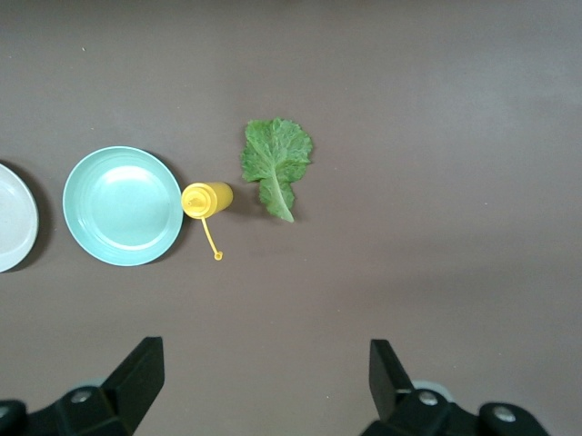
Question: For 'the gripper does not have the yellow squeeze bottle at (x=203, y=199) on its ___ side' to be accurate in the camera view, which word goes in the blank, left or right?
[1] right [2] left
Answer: [1]

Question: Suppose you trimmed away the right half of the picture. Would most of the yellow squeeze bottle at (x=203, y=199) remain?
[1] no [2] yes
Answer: [2]

